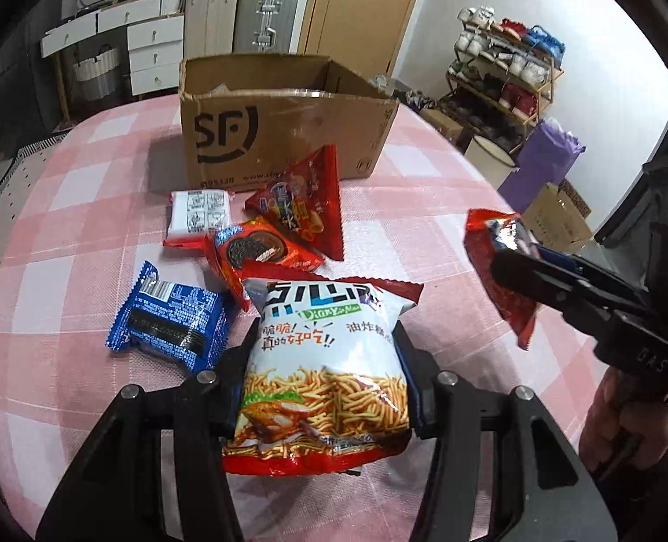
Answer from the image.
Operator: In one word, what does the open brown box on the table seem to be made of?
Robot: Cardboard
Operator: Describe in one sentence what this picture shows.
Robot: A black gripper holds a packaged snack above a table with a checked cloth, where other small snack packets and an open box lie, while a hand holds another gripper with a red packet at the right.
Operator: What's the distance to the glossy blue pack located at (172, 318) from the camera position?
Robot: The z-distance from the camera to the glossy blue pack located at (172, 318) is 159 millimeters.
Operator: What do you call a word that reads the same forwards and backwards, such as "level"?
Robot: A palindrome
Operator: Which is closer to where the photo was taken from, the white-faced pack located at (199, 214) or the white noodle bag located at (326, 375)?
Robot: From the camera's viewpoint, the closer of the white-faced pack located at (199, 214) and the white noodle bag located at (326, 375) is the white noodle bag.
